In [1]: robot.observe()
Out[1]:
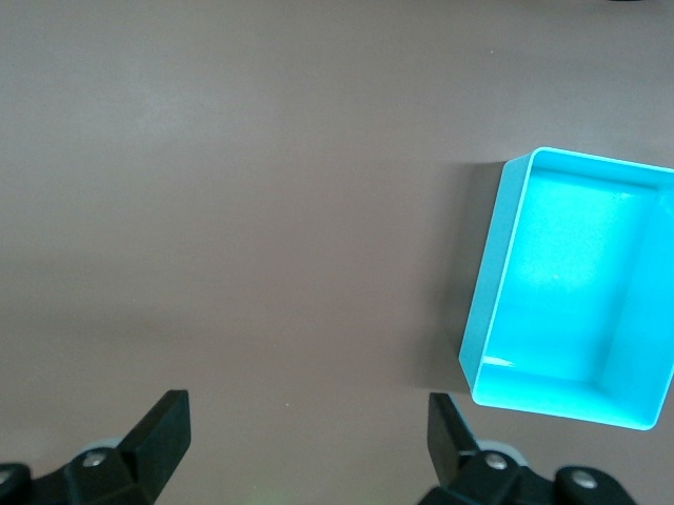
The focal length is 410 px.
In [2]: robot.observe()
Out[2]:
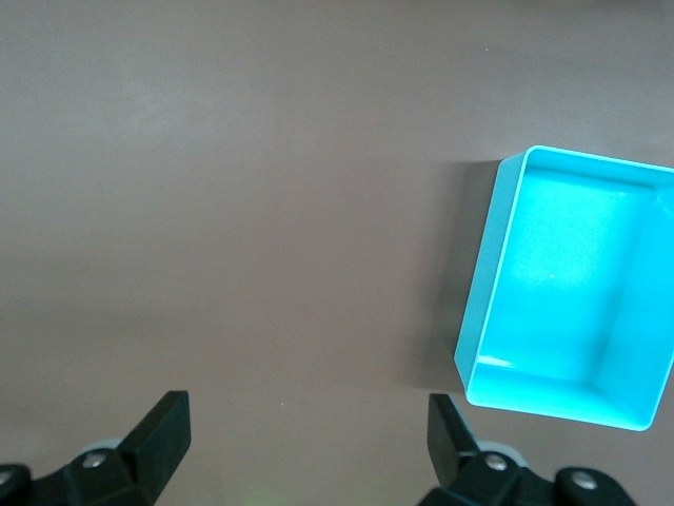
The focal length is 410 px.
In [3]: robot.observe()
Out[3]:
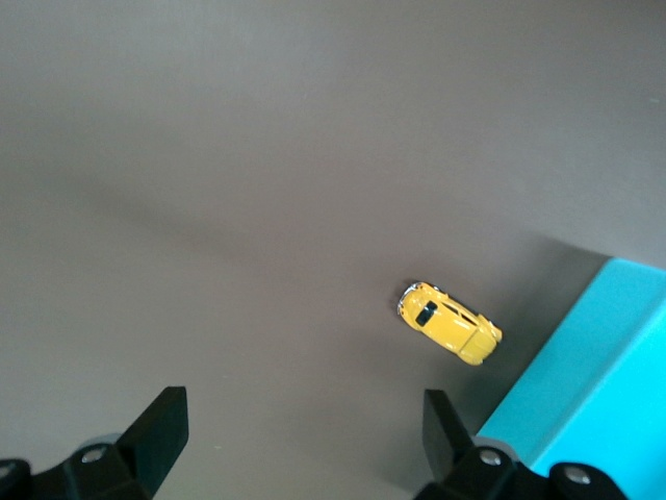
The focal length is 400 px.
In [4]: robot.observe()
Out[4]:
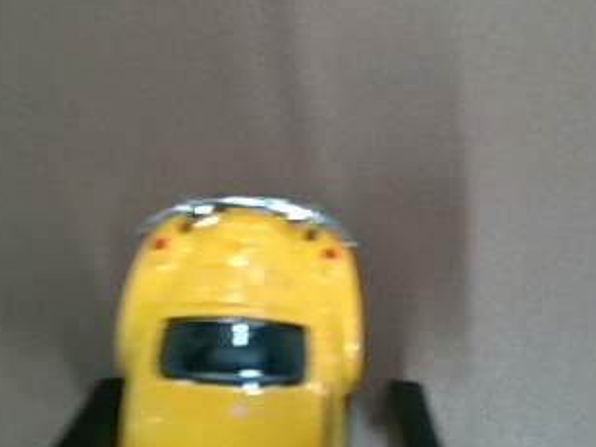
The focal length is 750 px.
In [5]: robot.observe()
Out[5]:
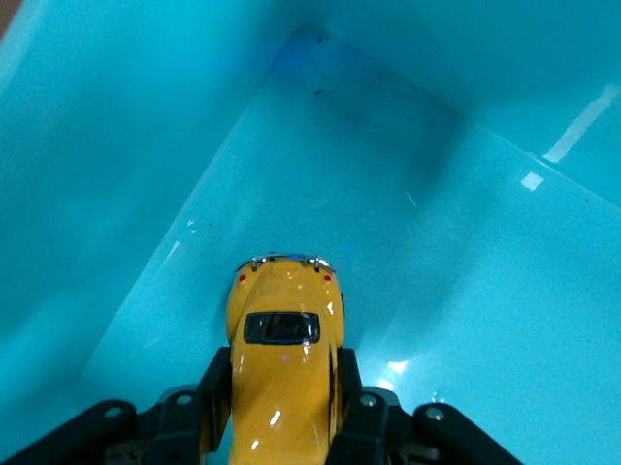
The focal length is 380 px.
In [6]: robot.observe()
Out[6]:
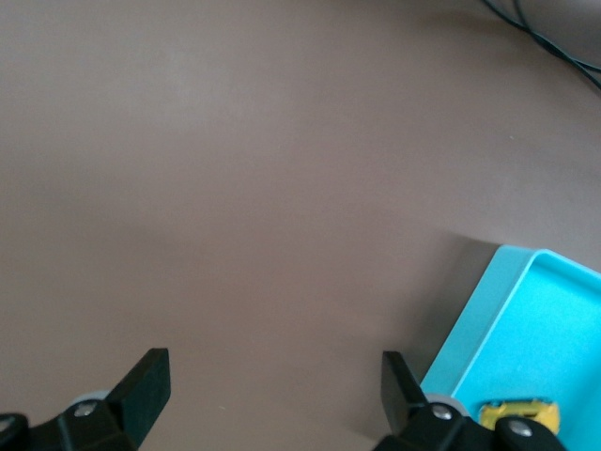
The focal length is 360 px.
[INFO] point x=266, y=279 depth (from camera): 53 cm
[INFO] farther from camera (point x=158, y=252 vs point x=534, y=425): point x=158, y=252
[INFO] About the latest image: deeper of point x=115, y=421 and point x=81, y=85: point x=81, y=85
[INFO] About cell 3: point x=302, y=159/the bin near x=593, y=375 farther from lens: point x=302, y=159
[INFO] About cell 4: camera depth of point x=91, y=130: 15 cm
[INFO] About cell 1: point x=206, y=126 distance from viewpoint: 55 cm
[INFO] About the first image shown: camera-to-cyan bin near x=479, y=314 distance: 53 cm
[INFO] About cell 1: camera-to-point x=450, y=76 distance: 53 cm
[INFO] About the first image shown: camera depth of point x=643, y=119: 54 cm
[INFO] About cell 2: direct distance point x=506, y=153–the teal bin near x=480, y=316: 23 cm
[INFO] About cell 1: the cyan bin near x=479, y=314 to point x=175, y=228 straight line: 43 cm
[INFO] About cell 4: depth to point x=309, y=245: 13 cm
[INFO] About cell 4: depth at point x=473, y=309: 16 cm
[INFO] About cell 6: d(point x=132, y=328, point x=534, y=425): 57 cm
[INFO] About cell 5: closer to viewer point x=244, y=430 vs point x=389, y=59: point x=244, y=430
